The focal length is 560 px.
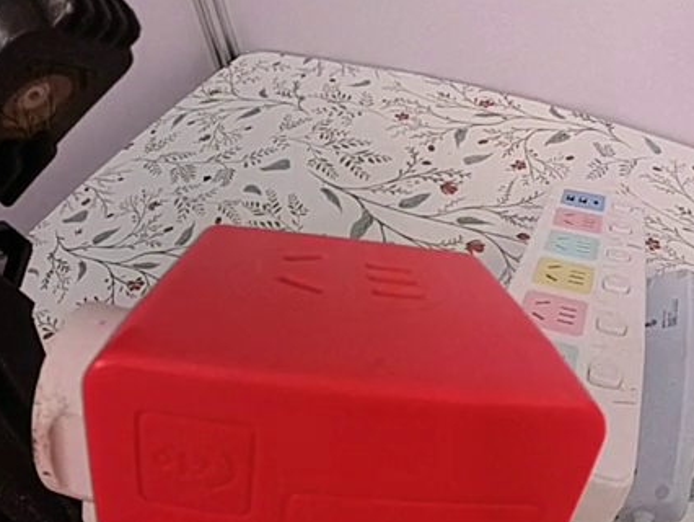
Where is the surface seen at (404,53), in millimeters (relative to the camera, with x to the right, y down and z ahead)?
(71, -247, 630)

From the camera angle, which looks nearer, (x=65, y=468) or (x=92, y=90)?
(x=65, y=468)

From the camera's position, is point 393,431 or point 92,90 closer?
point 393,431

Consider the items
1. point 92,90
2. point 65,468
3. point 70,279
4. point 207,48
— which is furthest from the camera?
point 207,48

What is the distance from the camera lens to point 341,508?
0.057m

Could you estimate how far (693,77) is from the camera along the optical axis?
447 mm

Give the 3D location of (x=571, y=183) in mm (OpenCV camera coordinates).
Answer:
(203, -70, 473)

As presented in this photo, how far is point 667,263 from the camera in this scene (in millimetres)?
398

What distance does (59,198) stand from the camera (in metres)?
0.613

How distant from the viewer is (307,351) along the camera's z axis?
0.059 meters

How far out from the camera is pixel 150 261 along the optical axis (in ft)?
1.590

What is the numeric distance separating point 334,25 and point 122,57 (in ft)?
2.012

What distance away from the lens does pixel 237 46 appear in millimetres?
769

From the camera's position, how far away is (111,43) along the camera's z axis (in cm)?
8.9

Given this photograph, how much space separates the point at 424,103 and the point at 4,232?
507mm

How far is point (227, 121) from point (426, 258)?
1.880 feet

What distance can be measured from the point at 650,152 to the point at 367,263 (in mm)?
506

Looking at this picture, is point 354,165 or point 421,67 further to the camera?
point 421,67

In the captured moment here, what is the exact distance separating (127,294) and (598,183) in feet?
1.417

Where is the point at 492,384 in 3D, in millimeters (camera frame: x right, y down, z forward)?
(16, 13, 57)

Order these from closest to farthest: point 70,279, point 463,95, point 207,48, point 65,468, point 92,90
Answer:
1. point 65,468
2. point 92,90
3. point 70,279
4. point 463,95
5. point 207,48

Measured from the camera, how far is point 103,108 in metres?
0.639

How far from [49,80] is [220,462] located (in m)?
0.073
